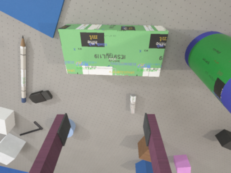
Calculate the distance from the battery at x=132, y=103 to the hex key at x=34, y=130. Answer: 260 mm
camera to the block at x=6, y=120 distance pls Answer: 298 mm
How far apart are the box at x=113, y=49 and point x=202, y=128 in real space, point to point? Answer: 278 mm
